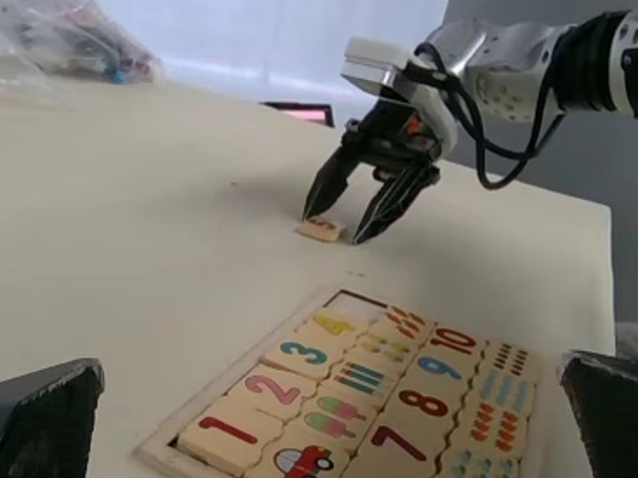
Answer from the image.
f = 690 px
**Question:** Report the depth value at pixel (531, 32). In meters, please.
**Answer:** Close to 0.512 meters.

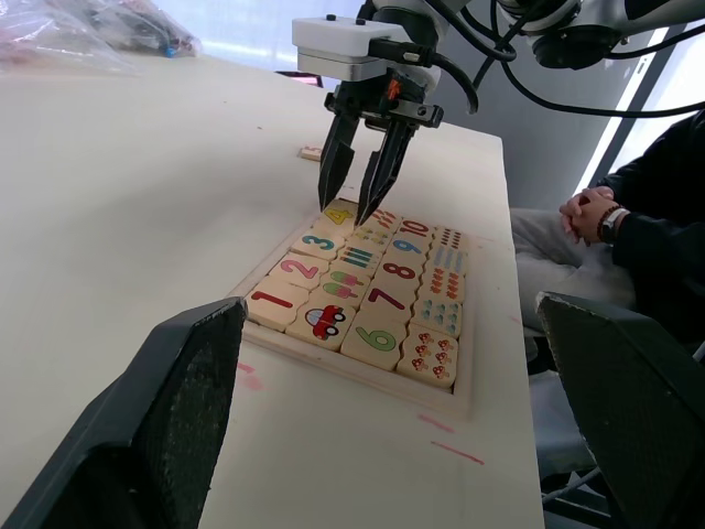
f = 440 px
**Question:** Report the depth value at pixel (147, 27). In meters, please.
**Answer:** Close to 0.704 meters.

